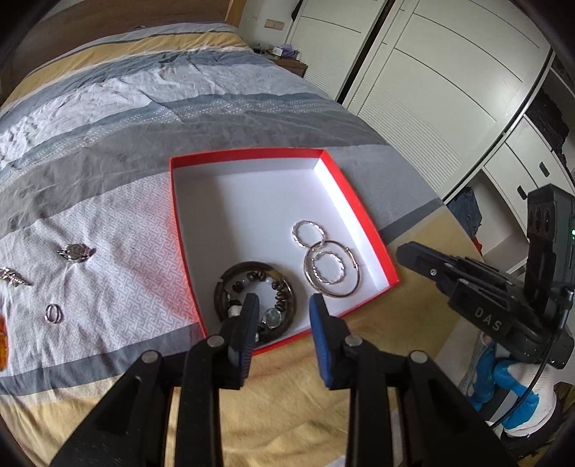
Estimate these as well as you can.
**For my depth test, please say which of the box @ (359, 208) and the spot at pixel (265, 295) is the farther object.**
The box @ (359, 208)

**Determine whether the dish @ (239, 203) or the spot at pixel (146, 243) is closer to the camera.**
The spot at pixel (146, 243)

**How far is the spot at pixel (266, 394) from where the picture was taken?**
15.0 centimeters

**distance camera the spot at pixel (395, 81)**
87.2 centimeters

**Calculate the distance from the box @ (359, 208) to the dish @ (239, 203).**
14.4 centimeters

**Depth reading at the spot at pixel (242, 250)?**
22.0 centimeters

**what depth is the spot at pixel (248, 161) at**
25.4 centimeters

